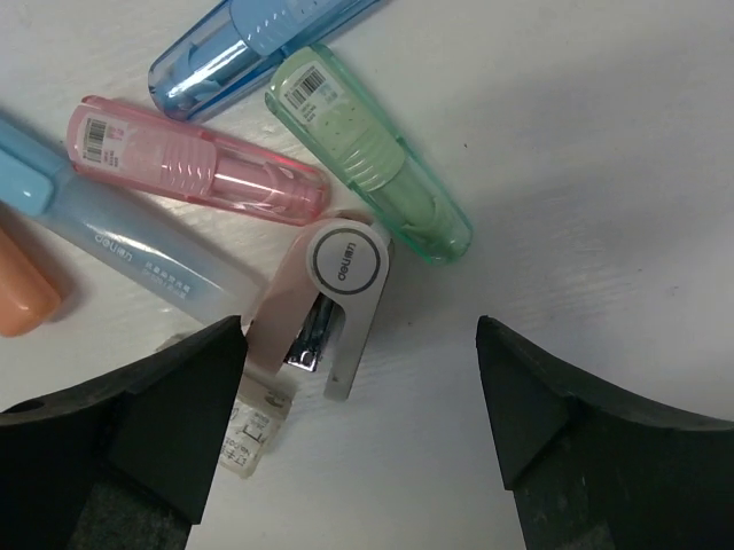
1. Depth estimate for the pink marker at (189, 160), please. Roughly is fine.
The camera is 6 inches from the pink marker at (189, 160).
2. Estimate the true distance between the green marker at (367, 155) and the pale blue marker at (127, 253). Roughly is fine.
Just about 3 inches.
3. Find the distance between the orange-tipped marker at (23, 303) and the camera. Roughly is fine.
Depth: 6 inches.
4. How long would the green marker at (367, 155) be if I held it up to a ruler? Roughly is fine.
About 3 inches, I think.
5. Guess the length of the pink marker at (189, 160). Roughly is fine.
Around 3 inches long.
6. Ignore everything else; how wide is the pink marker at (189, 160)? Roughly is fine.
It measures about 1 inch.
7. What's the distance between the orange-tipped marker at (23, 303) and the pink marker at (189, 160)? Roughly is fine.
Somewhere around 3 inches.
